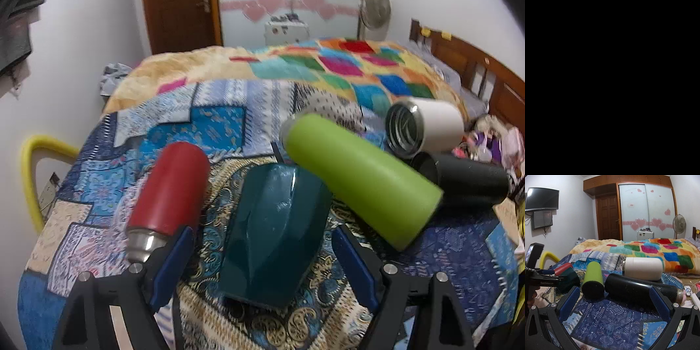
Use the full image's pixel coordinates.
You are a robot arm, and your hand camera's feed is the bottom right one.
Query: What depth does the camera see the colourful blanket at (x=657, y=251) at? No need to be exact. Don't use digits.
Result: Six hundred eighty-one millimetres.
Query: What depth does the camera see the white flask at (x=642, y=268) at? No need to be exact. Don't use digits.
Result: Two hundred fifty-five millimetres.
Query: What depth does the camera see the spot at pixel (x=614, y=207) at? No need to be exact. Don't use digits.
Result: Two thousand three hundred fourteen millimetres.
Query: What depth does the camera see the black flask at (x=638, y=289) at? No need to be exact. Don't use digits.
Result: One hundred seventy-eight millimetres.
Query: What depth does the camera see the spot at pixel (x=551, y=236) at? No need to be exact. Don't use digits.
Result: One thousand one hundred twenty-eight millimetres.
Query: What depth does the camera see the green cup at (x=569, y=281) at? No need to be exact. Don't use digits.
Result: Two hundred fifty-four millimetres.
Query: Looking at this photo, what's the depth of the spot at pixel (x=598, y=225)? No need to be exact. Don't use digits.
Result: Two thousand seven hundred thirty-two millimetres.
